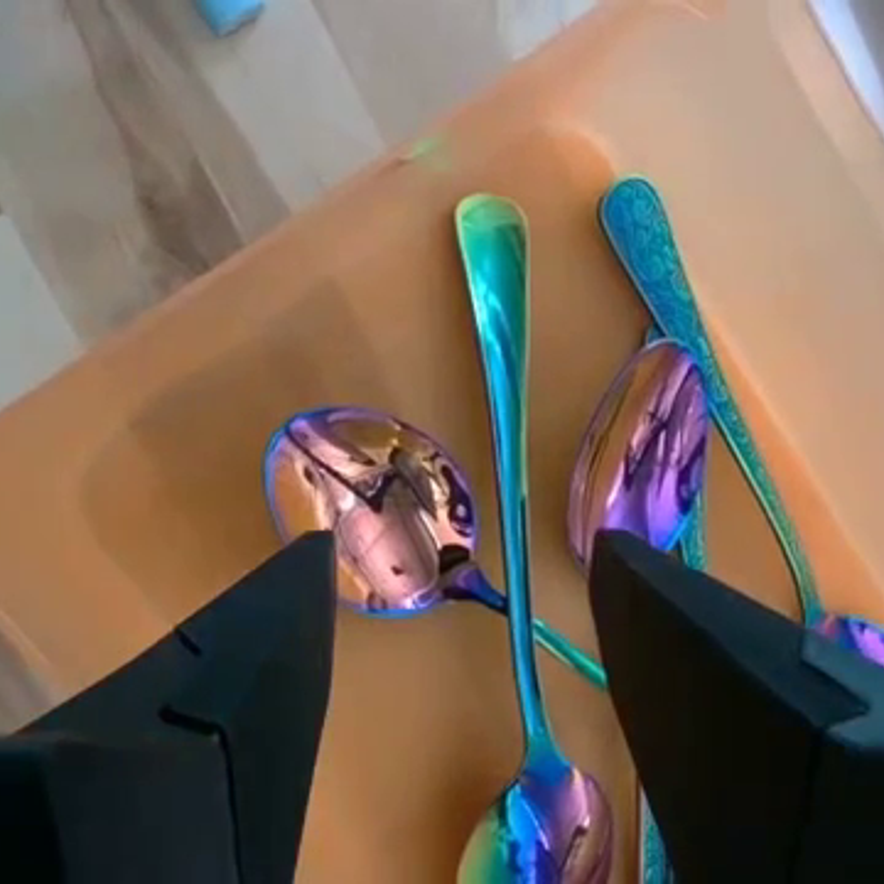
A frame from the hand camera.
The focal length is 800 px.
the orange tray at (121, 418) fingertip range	11 cm
